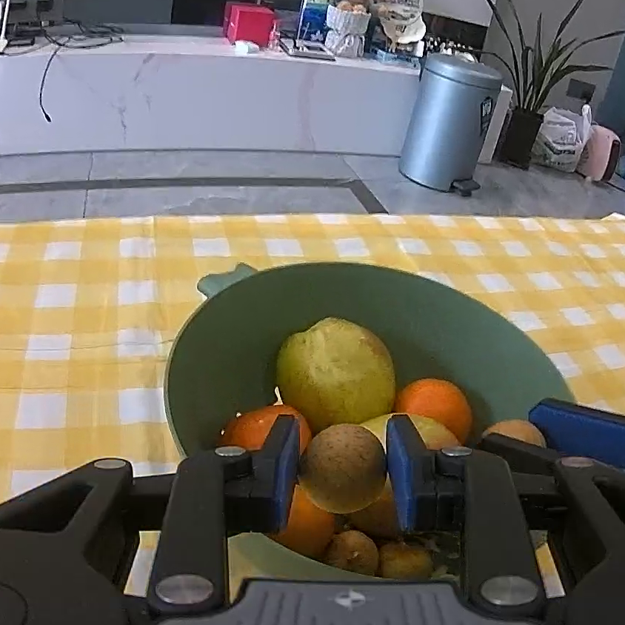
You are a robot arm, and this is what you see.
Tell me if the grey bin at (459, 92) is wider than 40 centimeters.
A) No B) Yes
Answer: A
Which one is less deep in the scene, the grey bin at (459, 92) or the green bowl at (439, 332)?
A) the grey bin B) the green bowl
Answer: B
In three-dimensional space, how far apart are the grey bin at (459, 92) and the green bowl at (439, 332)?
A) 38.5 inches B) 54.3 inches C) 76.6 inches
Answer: B
